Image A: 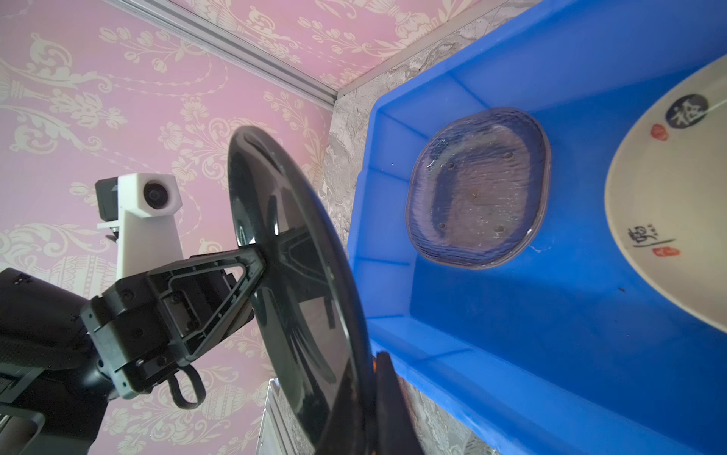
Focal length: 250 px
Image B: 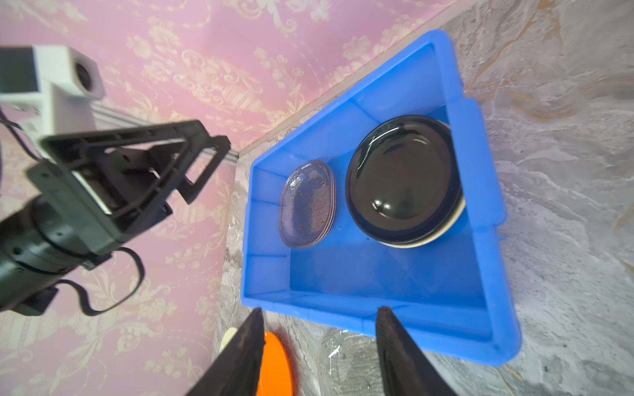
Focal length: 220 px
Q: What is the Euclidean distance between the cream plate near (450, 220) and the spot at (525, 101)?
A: About 13.2 cm.
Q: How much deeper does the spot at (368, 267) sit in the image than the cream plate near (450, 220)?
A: About 8.6 cm.
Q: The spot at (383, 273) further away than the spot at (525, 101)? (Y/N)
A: Y.
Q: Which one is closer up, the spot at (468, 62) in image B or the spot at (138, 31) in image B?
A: The spot at (468, 62) in image B.
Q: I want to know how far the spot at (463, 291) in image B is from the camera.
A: About 22.4 cm.
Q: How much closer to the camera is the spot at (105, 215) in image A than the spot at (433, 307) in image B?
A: 4.4 cm.
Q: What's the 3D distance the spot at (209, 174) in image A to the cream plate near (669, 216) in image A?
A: About 67.3 cm.
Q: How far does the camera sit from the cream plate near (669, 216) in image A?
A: About 15.5 cm.
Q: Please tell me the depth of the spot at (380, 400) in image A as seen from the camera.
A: About 6.6 cm.
